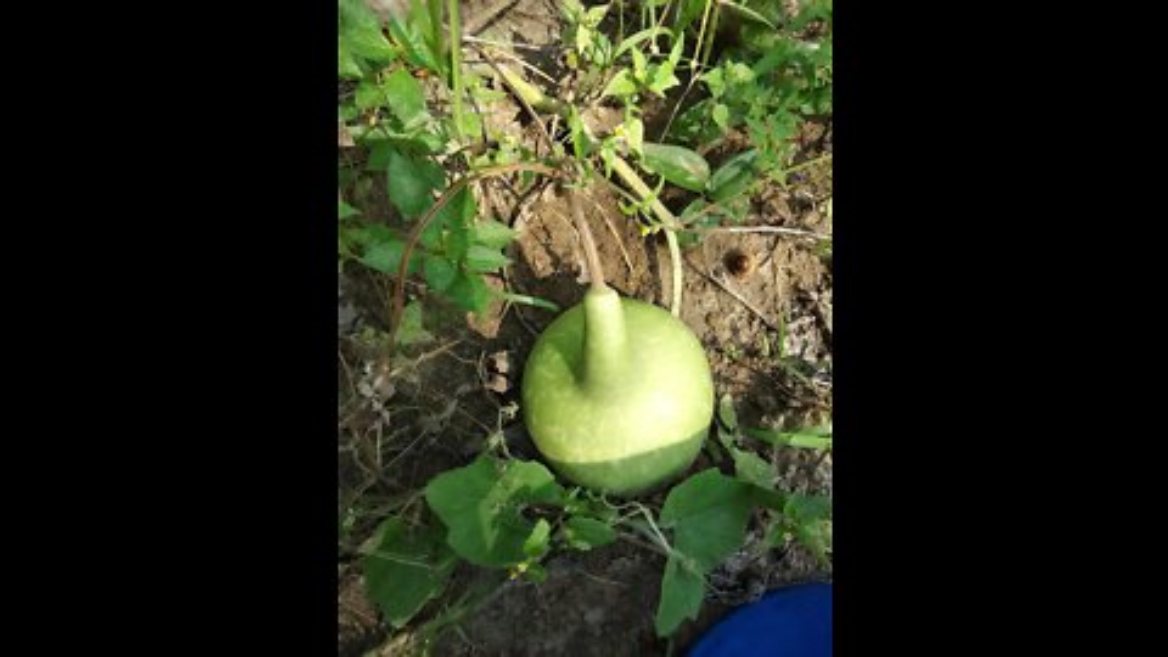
Straight-line distance, the point at (809, 419) to the green leaf at (490, 507): 367 mm.
Straight-line distance, the gourd stem at (587, 244) to the green gourd at (616, 390): 120 mm.
Straight-line distance, the point at (631, 473) to the point at (719, 451): 149 mm.
The depth of the green gourd at (616, 390) is 1073 mm.
The difference in camera distance, the point at (719, 451) minus the gourd stem at (587, 244), is 188 mm.
The green leaf at (490, 507) lies at roughly 1039 mm from the camera.
